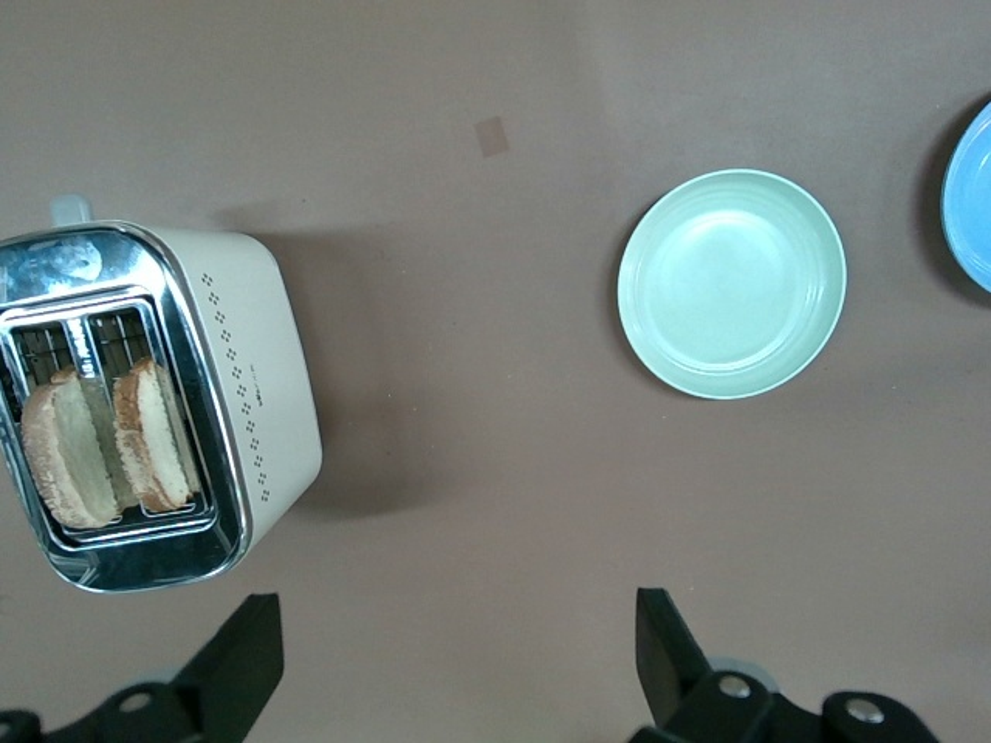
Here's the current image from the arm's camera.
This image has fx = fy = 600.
Decreasing the gripper's distance from the toaster at (98, 294) requires a lateral move to the left.
In image terms, the vertical direction the toaster at (98, 294) must move to reach the slice at (67, 463) is down.
Best lateral move for the gripper to clear the slice at (67, 463): right.
